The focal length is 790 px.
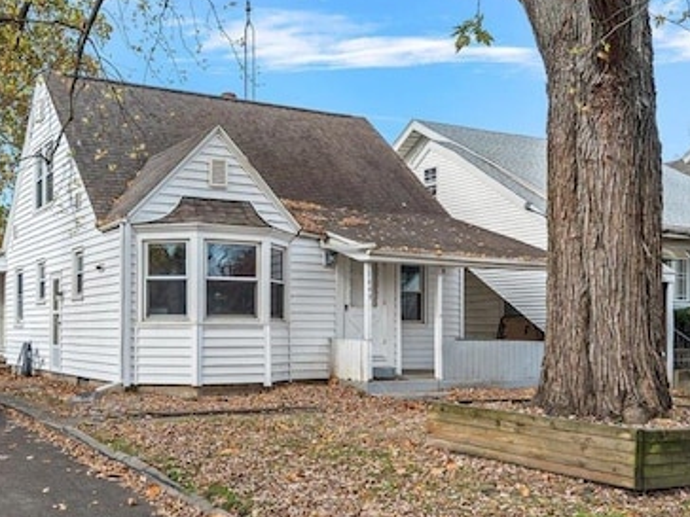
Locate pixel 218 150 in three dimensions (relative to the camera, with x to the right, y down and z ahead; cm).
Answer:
(-232, -197, 1447)

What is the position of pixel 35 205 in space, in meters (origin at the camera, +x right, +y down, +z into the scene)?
(-7.38, -1.28, 18.28)

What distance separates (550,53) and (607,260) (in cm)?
231

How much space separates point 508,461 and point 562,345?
1521 millimetres

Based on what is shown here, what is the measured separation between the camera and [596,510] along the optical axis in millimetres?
5862

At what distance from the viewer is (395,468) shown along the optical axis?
7213 mm

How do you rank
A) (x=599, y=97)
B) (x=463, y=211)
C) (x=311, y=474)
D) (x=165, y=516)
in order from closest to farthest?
(x=165, y=516), (x=311, y=474), (x=599, y=97), (x=463, y=211)

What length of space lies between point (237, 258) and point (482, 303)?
27.4ft

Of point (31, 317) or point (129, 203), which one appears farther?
point (31, 317)

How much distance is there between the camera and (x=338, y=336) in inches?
609

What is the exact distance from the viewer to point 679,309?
19.5 meters

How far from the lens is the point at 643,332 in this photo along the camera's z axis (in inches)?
318

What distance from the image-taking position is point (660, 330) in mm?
8256

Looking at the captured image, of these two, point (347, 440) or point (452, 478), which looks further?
point (347, 440)

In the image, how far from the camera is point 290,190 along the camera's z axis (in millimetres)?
17156

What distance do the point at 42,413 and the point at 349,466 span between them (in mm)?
5710

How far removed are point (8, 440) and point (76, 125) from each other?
879cm

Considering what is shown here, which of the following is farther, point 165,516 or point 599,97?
point 599,97

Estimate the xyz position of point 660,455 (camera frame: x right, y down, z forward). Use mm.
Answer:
(2448, 1549, 6379)

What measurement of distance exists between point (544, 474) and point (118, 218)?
9.00 metres

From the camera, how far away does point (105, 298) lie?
1405 centimetres

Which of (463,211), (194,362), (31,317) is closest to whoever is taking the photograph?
(194,362)

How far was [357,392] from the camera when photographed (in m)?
14.1
